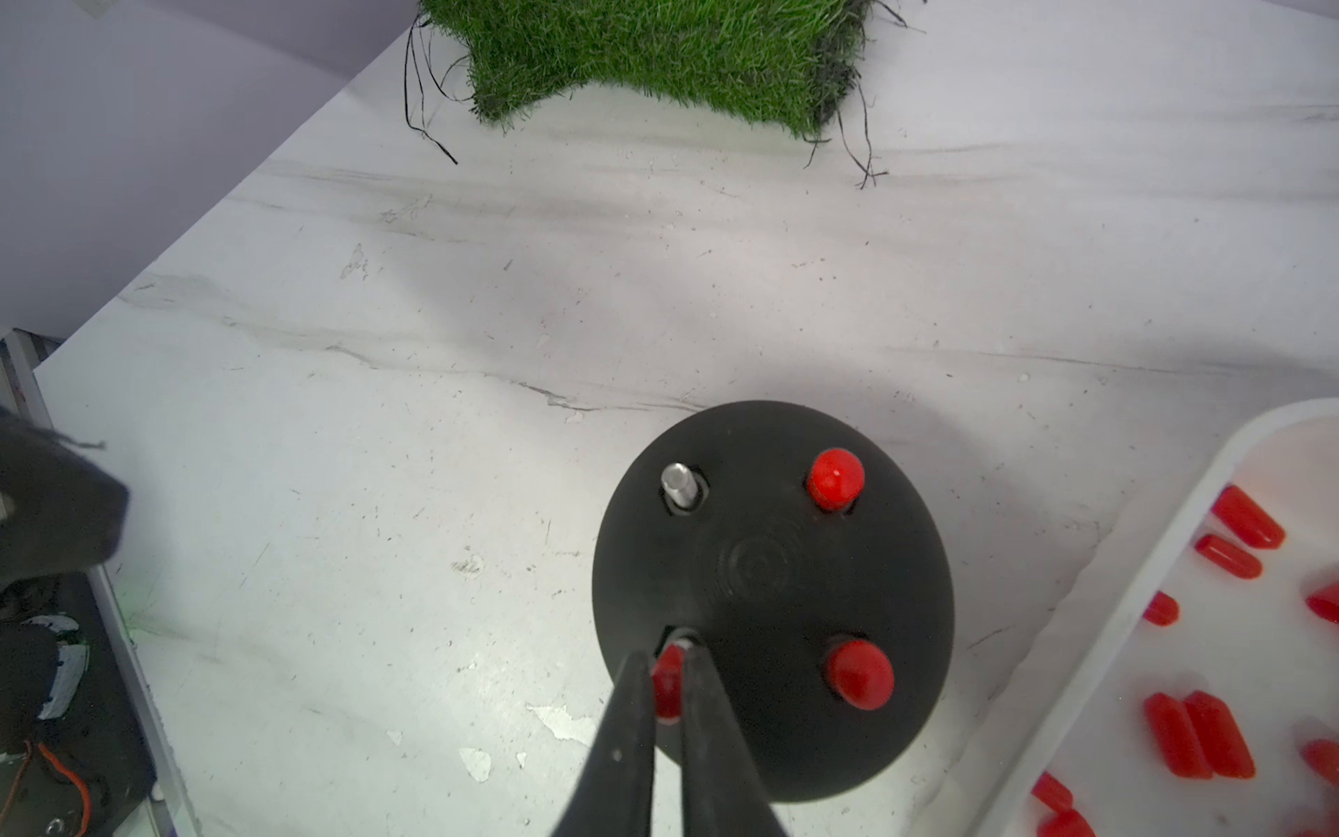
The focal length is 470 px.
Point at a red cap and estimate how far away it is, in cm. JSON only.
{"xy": [834, 483], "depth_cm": 11.3}
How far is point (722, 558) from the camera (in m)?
0.12
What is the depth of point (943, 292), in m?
0.25
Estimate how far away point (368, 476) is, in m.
0.29
